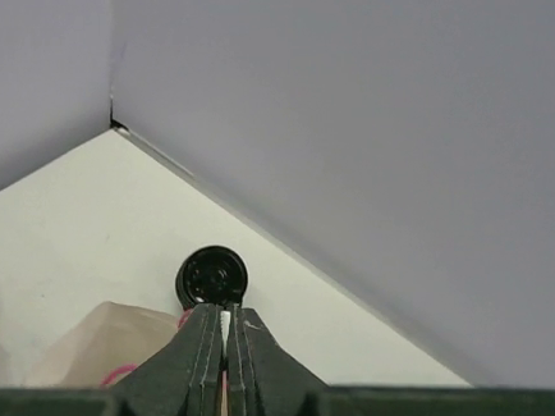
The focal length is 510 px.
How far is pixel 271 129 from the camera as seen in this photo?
0.762m

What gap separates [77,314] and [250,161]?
35.6 cm

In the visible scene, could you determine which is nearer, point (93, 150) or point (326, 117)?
point (326, 117)

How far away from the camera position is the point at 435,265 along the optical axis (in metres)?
0.720

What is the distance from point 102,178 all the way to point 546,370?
2.422ft

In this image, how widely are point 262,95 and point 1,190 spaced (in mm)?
466

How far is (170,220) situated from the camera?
83.4 cm

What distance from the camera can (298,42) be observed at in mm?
661

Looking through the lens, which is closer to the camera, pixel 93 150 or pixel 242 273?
pixel 242 273

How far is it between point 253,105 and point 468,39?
315mm

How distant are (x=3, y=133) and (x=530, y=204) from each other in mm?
757

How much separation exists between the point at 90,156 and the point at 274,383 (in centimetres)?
88.4

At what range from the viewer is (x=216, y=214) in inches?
34.23

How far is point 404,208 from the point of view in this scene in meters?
0.701

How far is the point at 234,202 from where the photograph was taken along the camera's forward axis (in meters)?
0.886

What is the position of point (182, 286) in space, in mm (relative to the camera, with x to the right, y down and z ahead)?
(-127, 104, 658)

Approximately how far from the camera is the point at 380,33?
0.596 meters

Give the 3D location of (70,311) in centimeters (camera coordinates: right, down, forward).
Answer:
(-28.9, 14.5, 67.5)

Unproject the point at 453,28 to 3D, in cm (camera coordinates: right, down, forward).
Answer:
(18.2, -18.6, 55.0)

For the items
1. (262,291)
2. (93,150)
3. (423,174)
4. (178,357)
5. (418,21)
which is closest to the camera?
(178,357)

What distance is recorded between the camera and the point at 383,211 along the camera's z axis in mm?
724

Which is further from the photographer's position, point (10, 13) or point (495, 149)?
point (10, 13)

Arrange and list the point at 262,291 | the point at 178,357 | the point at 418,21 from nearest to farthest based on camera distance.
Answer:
the point at 178,357 → the point at 418,21 → the point at 262,291
